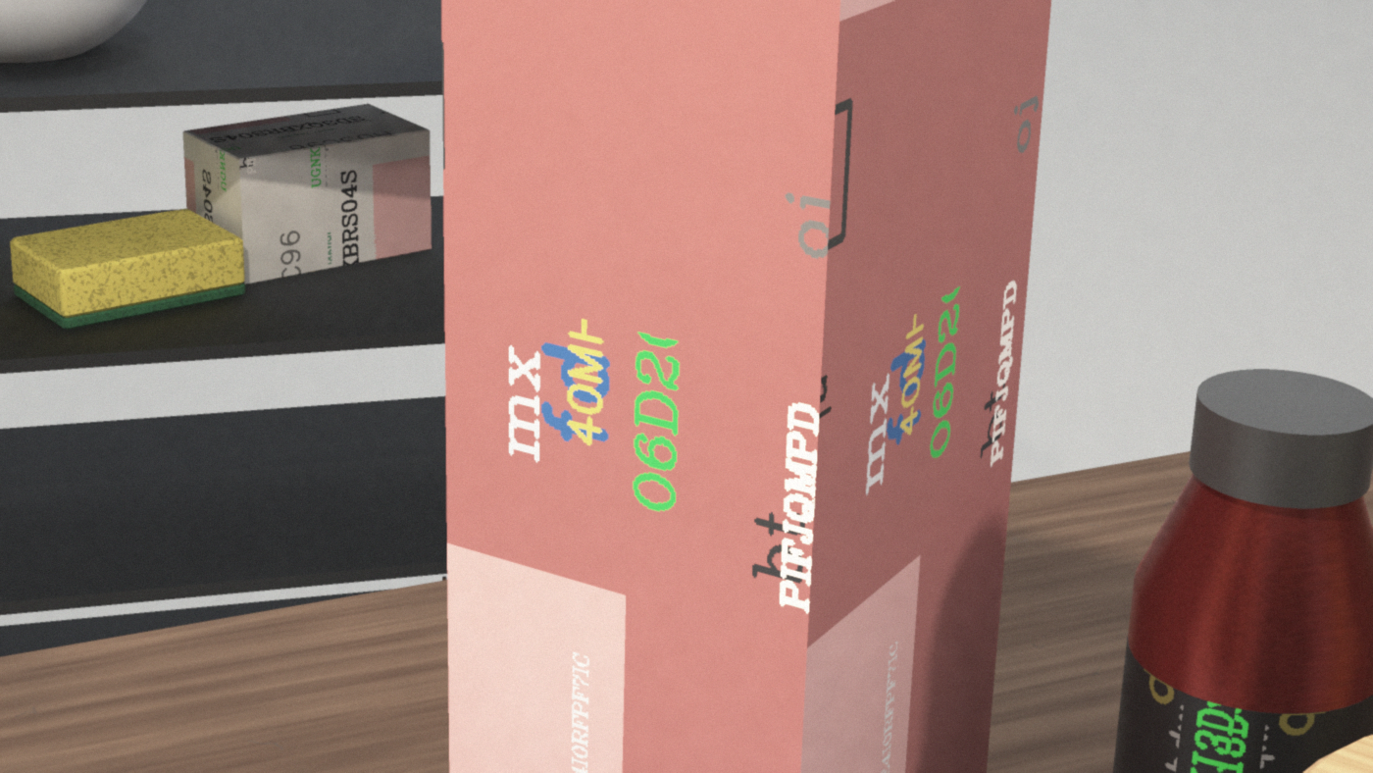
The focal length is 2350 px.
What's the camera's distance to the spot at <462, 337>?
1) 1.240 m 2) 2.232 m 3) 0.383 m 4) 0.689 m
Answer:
3
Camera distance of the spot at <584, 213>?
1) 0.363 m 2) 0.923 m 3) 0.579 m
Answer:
1
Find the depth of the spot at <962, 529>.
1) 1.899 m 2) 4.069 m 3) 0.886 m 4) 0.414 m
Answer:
4
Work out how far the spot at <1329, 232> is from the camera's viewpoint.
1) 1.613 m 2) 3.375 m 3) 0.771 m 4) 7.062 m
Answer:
2
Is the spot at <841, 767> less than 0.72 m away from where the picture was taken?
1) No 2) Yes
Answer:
2
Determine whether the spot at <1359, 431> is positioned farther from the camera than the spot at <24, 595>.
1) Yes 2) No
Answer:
2
